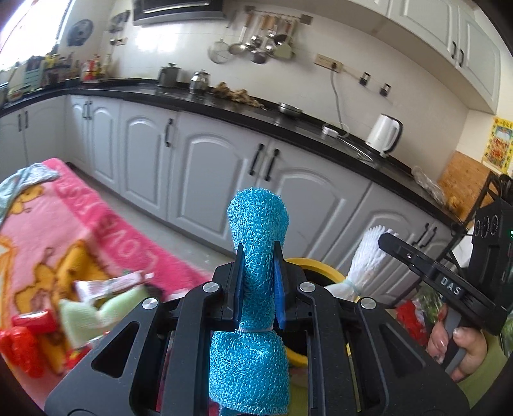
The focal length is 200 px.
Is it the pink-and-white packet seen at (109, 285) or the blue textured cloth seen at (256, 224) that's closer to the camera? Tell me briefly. The blue textured cloth is nearer the lens.
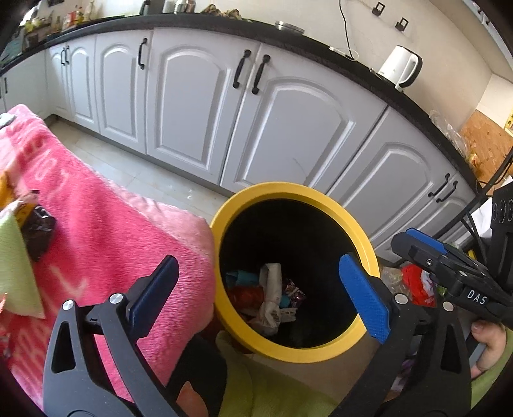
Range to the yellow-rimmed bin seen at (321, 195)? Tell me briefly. The camera is 33.6 cm from the yellow-rimmed bin seen at (321, 195).
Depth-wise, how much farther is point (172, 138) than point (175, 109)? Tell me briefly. Something like 10.0 cm.
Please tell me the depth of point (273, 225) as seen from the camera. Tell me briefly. Estimated at 36.9 cm.
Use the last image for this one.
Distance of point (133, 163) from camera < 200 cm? yes
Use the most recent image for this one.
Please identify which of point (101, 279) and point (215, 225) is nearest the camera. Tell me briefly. Point (101, 279), by the look of it.
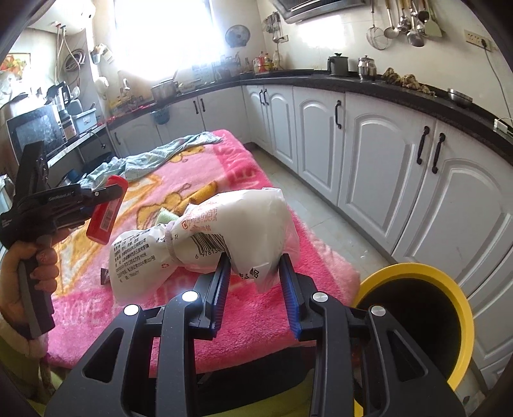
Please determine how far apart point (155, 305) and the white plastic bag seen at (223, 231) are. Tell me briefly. The distance is about 19.8 cm.
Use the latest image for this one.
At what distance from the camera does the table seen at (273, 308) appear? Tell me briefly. 20.4 cm from the camera.
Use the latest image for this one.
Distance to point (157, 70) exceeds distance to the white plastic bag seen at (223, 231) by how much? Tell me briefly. Point (157, 70) is farther by 138.6 cm.
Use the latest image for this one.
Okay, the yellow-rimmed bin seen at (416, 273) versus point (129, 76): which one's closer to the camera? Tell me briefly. Looks like the yellow-rimmed bin seen at (416, 273).
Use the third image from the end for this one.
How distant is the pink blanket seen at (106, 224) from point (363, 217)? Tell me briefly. Roughly 81.1 cm in a straight line.
